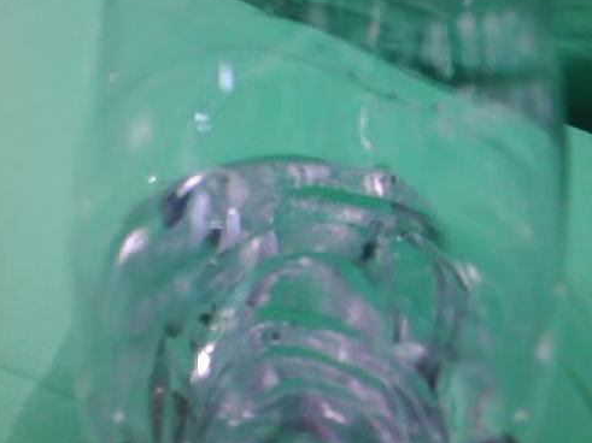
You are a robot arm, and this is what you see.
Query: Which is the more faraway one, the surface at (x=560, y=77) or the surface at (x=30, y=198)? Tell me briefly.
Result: The surface at (x=560, y=77), I'd say.
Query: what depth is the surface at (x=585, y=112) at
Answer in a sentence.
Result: The camera is 48.3 cm from the surface at (x=585, y=112).
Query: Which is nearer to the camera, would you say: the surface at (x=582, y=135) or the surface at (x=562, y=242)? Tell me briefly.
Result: The surface at (x=562, y=242), I think.
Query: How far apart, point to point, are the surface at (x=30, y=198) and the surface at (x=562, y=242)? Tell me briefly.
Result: Straight line: 33.7 cm.
